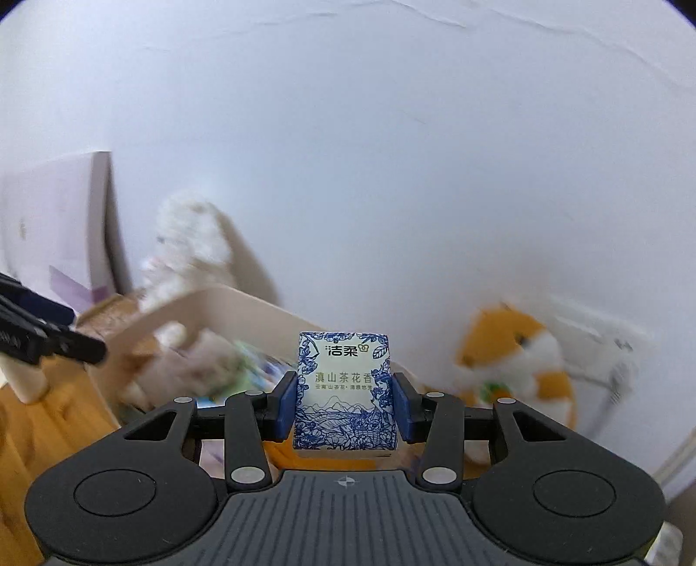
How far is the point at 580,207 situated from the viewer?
252mm

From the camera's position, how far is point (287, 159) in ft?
1.174

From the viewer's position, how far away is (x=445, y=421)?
79 millimetres

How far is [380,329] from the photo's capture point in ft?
1.375

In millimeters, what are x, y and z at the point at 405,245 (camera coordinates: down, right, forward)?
(-68, 66, 352)

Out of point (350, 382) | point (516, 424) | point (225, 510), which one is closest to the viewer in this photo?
point (225, 510)

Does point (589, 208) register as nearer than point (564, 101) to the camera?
No

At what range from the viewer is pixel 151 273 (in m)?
0.386

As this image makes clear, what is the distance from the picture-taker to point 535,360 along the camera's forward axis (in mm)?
272

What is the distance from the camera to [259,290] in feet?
1.557

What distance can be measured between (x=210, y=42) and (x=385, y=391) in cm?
47.8

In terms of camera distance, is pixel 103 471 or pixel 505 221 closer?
pixel 103 471

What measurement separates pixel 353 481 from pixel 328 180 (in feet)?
1.130

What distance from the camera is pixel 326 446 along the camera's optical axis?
0.117 meters

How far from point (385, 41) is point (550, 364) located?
363 millimetres

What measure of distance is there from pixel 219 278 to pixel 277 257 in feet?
0.275

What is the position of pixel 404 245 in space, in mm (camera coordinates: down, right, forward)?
(-68, 65, 352)
